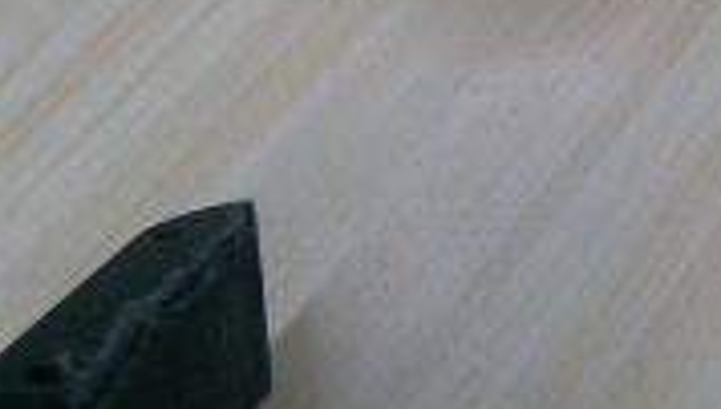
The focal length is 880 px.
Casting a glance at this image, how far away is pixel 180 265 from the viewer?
79 millimetres

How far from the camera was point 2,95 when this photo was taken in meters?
0.133

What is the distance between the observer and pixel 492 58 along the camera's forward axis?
123 millimetres

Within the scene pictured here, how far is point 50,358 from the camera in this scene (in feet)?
0.218

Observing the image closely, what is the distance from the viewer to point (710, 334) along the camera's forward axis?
0.099 meters

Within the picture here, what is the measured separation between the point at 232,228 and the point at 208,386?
0.048ft

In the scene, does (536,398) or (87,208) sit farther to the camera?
(87,208)

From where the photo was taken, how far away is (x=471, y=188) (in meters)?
0.113

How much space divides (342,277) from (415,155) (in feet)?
0.063

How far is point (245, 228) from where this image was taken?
0.088 meters

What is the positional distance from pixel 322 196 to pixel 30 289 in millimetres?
37

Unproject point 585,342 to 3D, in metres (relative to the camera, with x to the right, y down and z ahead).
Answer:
(0.027, 0.016, 0.101)

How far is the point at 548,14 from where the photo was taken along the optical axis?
125mm

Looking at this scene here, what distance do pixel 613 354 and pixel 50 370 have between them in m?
0.061

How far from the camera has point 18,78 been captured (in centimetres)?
13.4

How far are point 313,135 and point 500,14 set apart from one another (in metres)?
0.032

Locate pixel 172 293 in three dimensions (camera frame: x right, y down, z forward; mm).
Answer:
(-15, 7, 76)

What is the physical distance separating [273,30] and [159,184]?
28 millimetres

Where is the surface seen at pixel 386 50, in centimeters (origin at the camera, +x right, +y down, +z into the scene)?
(0.4, -2.2, 12.6)
